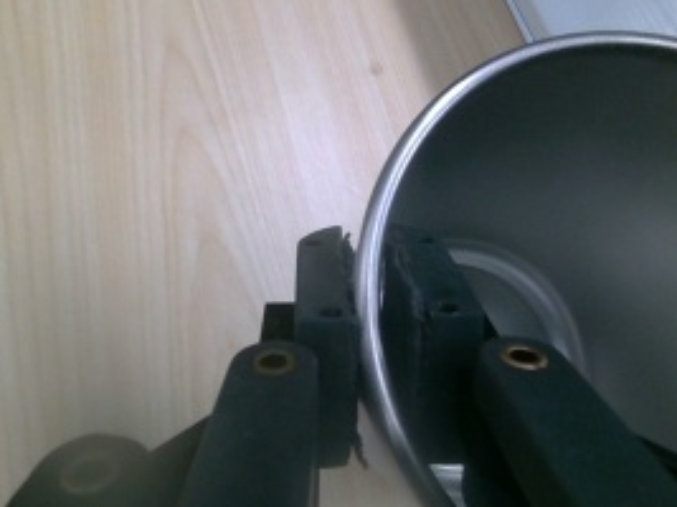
the spot at x=148, y=128 depth value:
7.7 inches
depth of the spot at x=541, y=219:
6.5 inches
camera depth of the spot at x=204, y=198:
7.4 inches
